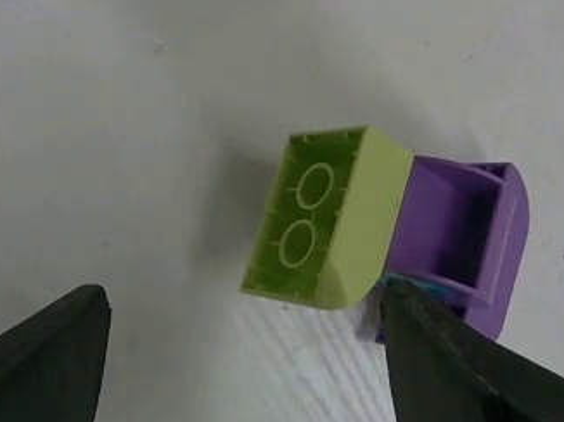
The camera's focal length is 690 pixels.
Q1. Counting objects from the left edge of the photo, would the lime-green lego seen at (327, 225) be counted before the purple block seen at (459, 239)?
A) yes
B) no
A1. A

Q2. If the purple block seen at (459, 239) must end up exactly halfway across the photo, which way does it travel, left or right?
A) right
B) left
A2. B

